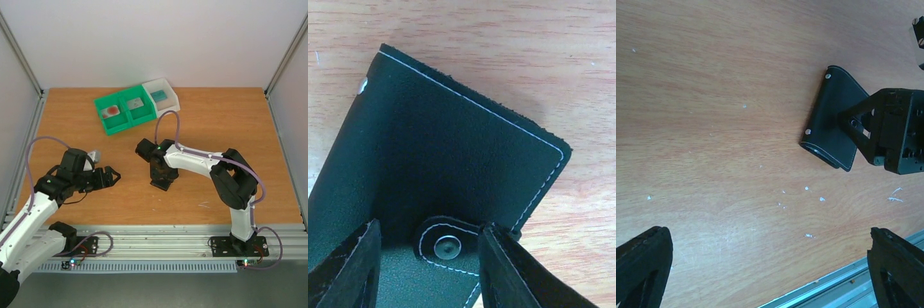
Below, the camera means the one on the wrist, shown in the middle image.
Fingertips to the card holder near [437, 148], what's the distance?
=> 3.1 cm
